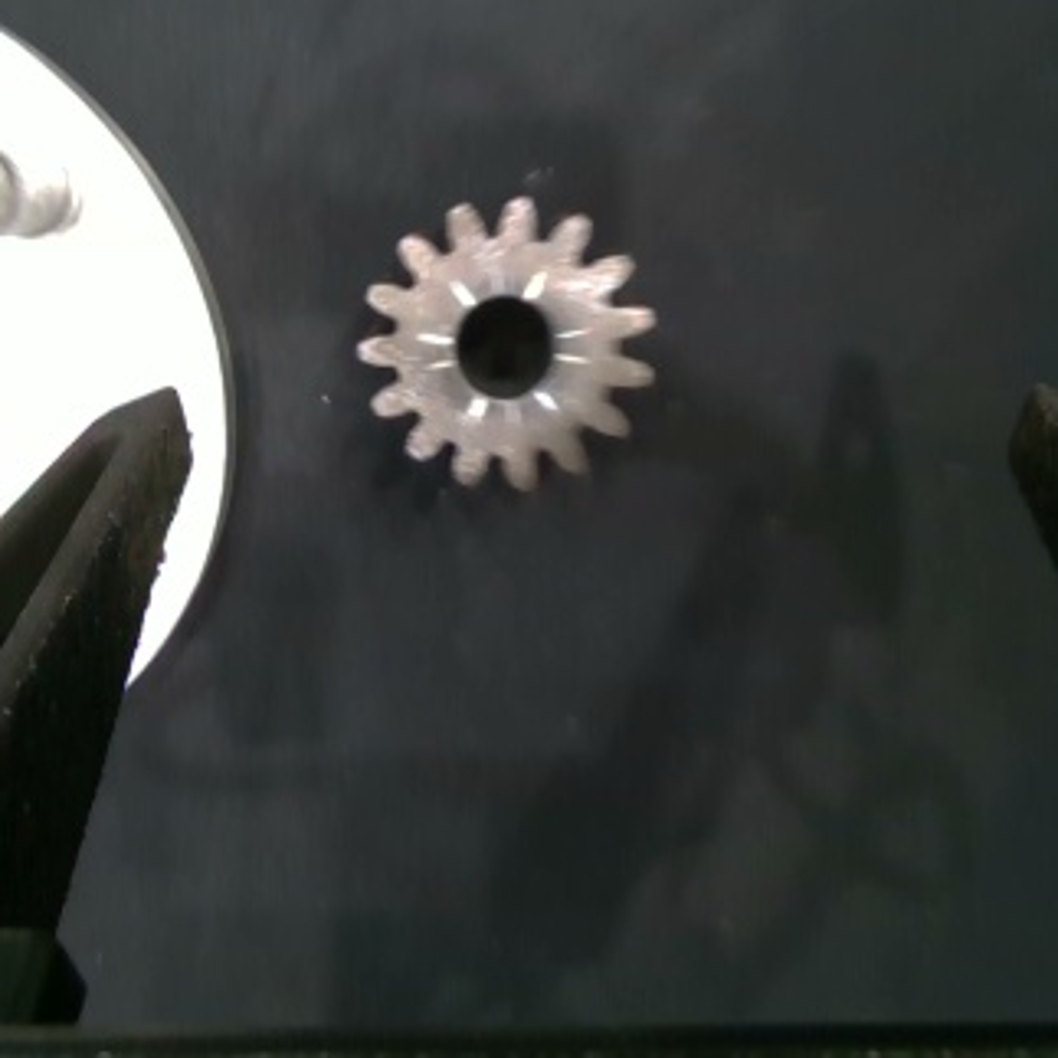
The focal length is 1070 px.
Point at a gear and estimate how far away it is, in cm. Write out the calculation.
Position in the image: (499, 348)
Opposite edges: (496, 457), (525, 200)
Apparent size = √((525 − 496)² + (457 − 200)²) = 259 px
Actual size ≈ 3.8 cm
Distance = focal length × actual size ÷ apparent size = 1070 × 3.8 ÷ 259 = 15.7 cm
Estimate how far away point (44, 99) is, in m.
0.16
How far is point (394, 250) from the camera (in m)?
0.17
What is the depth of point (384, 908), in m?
0.21
